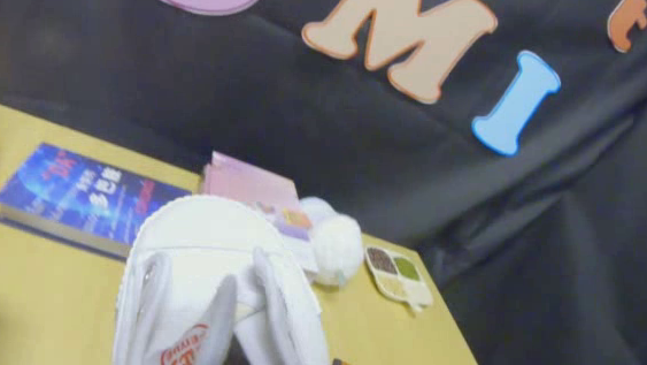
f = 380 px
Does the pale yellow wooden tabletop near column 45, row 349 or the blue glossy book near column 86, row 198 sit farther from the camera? the blue glossy book
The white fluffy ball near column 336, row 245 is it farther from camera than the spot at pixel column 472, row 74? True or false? false
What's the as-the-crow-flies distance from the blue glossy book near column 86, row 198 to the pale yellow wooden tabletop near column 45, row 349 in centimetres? 23.5 centimeters
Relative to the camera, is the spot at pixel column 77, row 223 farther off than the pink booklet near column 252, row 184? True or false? false
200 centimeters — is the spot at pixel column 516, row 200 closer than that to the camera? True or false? true
